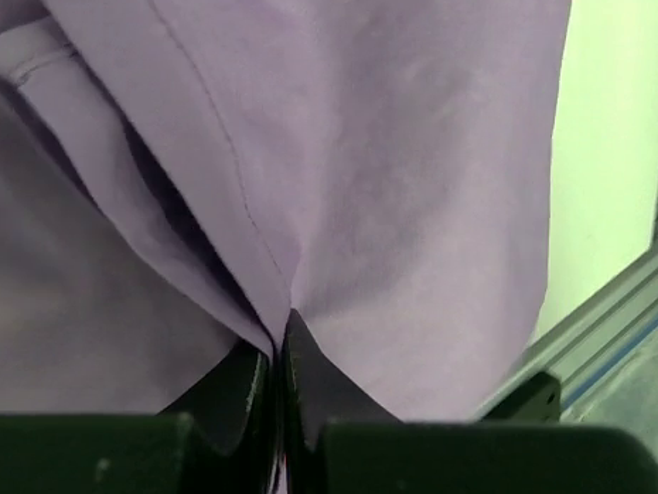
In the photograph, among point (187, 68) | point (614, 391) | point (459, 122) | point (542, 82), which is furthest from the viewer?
point (614, 391)

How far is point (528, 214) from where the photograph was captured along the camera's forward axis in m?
0.231

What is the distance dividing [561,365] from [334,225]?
0.228 meters

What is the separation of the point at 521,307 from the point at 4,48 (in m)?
0.214

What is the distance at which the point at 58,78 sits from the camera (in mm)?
109

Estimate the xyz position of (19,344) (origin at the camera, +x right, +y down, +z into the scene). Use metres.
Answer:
(-0.074, 0.023, 0.127)

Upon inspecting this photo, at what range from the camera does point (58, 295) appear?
5.11 inches

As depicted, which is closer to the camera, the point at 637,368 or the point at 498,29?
the point at 498,29

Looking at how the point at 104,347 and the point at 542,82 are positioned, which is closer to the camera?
the point at 104,347

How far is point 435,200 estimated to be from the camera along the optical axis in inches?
7.47

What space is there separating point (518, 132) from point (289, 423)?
169 mm

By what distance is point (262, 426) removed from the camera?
2.93 inches

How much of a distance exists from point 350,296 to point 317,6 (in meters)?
0.085

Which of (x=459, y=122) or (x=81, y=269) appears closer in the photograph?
(x=81, y=269)

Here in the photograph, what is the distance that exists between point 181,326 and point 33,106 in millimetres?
67

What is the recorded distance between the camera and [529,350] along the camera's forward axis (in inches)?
12.22

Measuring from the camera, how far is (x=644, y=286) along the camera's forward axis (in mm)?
370

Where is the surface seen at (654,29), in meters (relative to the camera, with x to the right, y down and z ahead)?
(0.148, -0.099, 0.265)

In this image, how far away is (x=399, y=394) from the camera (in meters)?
0.207

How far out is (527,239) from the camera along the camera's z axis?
23.5 cm

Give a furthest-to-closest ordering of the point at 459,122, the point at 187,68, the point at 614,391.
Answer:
the point at 614,391
the point at 459,122
the point at 187,68

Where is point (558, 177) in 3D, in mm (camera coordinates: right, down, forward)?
(104, -32, 262)

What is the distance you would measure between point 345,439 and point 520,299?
22.4 centimetres
